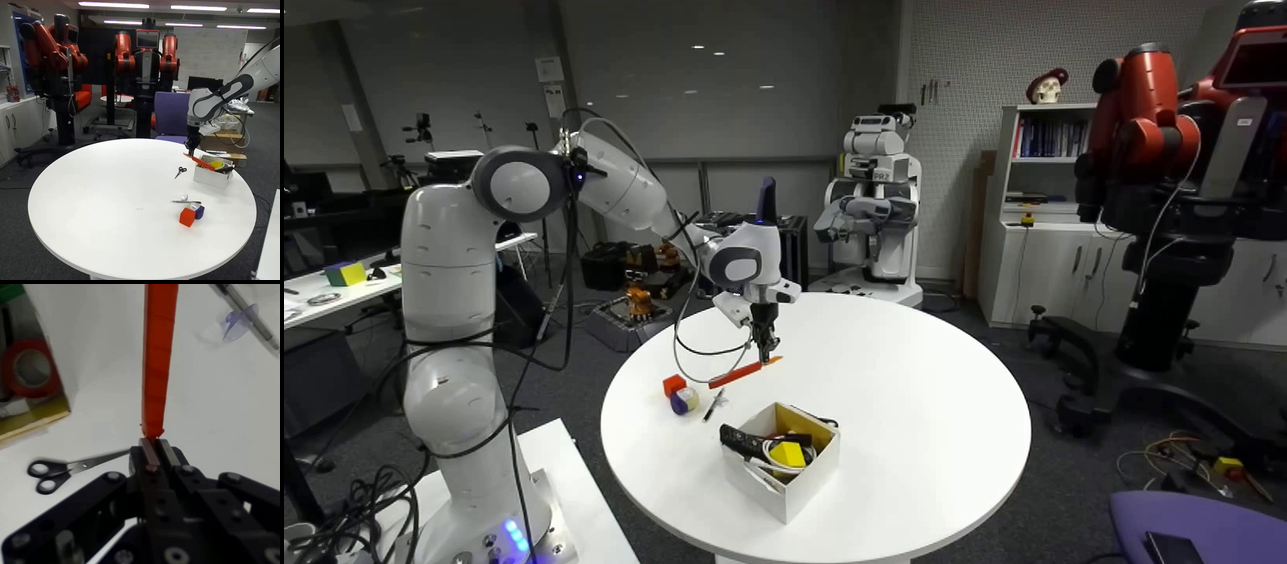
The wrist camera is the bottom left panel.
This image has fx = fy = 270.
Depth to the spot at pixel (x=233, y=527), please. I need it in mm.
87mm
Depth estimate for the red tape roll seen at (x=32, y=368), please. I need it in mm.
301mm
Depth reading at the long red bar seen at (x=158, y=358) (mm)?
143mm
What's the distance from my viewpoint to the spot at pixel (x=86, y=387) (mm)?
324mm
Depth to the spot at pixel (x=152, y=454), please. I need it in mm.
144mm
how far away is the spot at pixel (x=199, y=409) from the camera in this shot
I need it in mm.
357mm
